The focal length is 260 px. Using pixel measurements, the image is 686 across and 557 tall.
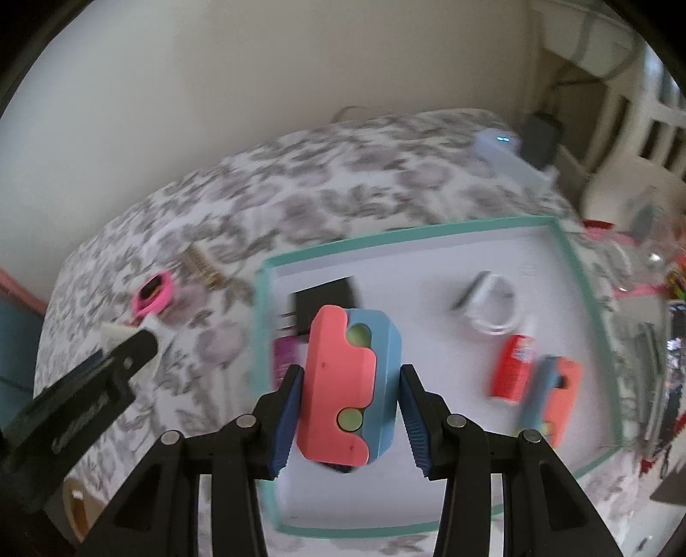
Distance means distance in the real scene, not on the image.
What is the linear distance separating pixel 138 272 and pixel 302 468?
37.0 cm

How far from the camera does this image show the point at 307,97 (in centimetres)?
34.4

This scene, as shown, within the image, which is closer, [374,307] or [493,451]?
[493,451]

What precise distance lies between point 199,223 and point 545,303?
0.429m

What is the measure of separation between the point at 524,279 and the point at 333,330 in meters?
0.195

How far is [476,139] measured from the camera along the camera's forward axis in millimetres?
266

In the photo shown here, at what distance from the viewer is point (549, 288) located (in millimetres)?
196

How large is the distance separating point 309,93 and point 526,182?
1.181ft

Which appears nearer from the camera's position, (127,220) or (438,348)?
(438,348)

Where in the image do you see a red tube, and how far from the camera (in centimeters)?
(514, 368), 16.0 centimeters

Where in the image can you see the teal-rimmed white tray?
(575, 274)

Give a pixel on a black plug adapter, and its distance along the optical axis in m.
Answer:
(325, 295), 0.202 m

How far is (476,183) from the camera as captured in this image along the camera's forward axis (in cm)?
26.3

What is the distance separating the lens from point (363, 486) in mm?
164

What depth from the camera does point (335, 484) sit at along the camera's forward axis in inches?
6.63

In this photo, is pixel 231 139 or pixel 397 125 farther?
pixel 231 139

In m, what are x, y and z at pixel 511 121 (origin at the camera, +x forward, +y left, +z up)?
(0.364, -0.332, 0.366)

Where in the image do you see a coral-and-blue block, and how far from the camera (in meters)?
(350,385), 0.106 meters

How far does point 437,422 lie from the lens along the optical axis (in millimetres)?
75

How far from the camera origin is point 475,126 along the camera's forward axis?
31.3 centimetres

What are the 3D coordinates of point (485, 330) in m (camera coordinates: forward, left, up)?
(0.172, -0.099, -0.020)
